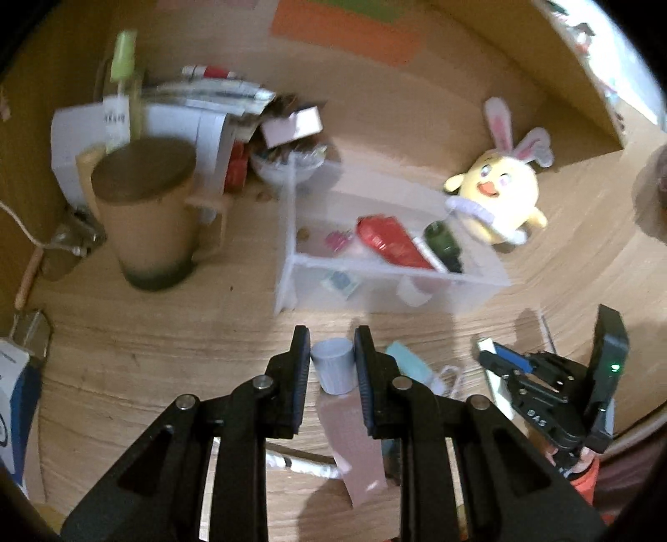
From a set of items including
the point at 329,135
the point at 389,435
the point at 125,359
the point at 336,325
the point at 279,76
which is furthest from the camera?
the point at 329,135

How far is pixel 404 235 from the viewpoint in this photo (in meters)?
0.319

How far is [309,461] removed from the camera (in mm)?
153

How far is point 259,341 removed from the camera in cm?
20.9

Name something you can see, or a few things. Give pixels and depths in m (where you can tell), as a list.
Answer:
- wooden table (167, 334): 0.182 m
- clear plastic bin (388, 267)
- pink tube (348, 430)

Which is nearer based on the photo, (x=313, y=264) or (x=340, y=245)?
(x=313, y=264)

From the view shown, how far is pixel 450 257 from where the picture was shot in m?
0.324

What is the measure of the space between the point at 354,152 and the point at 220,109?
0.867ft

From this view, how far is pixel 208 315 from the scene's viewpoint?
0.207 m

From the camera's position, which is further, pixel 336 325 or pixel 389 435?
pixel 336 325

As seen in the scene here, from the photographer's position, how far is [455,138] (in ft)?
1.323

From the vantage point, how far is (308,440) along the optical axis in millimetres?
166

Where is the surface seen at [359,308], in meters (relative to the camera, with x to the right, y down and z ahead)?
(0.026, 0.039, 0.255)

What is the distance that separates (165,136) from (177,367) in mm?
197

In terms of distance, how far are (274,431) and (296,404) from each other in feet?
0.039

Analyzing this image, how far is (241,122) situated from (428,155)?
34.6cm

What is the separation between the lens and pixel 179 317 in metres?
0.196

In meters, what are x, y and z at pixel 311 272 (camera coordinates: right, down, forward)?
(-0.016, 0.002, 0.188)
